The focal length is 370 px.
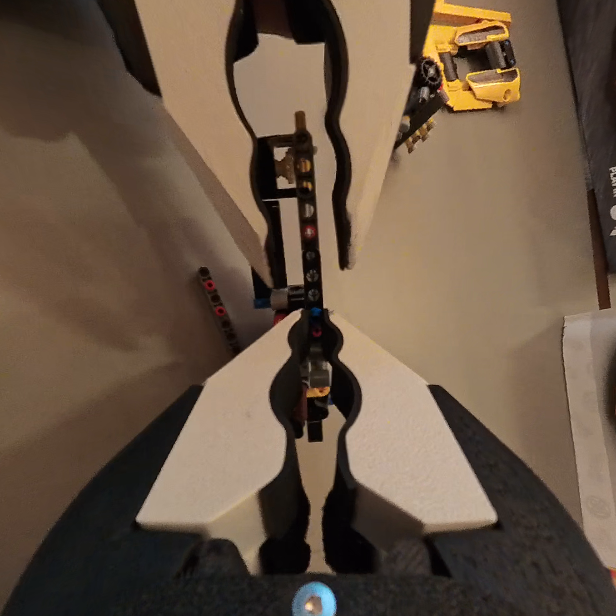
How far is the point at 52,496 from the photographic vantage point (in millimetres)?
174

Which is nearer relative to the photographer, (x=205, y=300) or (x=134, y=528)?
(x=134, y=528)

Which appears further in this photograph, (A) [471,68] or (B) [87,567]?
(A) [471,68]

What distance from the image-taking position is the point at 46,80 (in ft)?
0.71

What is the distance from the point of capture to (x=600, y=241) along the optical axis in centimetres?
38.5

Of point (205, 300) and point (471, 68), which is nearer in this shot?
point (205, 300)

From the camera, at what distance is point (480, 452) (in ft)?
0.24

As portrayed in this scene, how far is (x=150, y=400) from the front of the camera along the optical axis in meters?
0.20

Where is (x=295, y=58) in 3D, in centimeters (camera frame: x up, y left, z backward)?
(17.0, 0.7, -28.2)

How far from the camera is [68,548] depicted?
0.187 ft

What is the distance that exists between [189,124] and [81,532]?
0.10m

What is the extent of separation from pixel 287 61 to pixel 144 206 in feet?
0.49

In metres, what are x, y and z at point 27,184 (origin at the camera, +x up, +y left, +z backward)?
(0.060, 0.142, -0.202)

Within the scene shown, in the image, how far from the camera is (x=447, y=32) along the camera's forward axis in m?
0.34

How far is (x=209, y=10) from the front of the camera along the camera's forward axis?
4.05 inches

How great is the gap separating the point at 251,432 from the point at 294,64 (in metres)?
0.28

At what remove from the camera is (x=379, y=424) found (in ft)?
0.26

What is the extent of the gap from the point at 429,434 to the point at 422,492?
1.5 centimetres

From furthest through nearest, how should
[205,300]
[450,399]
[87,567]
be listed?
1. [205,300]
2. [450,399]
3. [87,567]

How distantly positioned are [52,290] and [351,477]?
19.2 cm

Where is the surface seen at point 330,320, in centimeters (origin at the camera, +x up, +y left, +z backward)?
(-0.6, -0.8, -12.6)

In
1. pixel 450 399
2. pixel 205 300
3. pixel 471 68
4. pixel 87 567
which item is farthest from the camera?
pixel 471 68

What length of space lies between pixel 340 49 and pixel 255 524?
120mm
